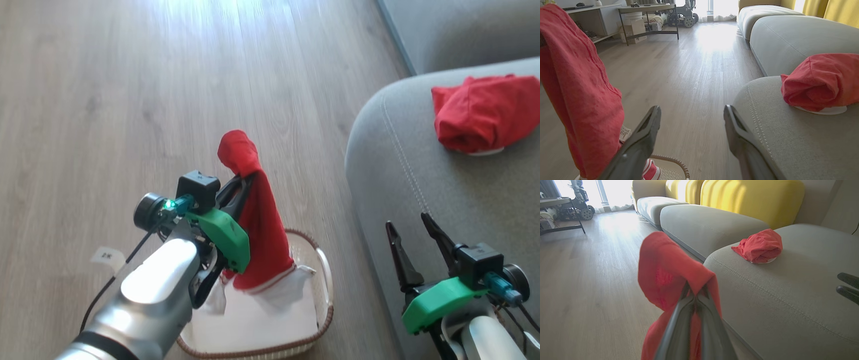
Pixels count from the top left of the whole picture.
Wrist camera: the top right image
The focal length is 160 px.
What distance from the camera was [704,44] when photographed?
6.718 ft

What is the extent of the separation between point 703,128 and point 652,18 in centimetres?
270.0

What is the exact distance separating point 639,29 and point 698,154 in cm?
217.7

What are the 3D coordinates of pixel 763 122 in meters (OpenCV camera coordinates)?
(0.129, 0.065, 0.332)

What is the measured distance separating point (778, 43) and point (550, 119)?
137.6 centimetres

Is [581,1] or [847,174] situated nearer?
[847,174]

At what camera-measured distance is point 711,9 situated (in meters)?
3.60

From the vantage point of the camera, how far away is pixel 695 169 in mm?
609

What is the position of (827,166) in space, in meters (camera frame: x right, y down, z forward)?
(0.175, 0.105, 0.227)

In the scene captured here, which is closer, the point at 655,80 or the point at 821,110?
the point at 821,110

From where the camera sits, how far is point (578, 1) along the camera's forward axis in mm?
1915

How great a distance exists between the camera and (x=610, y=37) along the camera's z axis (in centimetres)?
254.4

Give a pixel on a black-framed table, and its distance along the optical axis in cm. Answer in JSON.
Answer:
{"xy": [647, 9], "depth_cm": 188.9}

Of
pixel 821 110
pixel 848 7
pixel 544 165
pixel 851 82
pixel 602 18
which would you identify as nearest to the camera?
pixel 851 82

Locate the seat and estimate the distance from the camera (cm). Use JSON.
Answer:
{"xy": [806, 149], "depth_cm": 25.6}

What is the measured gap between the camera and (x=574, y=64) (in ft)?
0.58

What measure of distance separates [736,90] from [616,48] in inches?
70.99

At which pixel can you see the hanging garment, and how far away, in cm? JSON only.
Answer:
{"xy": [579, 97], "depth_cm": 18.3}

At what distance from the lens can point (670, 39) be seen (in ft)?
7.89

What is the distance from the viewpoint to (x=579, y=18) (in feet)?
6.34
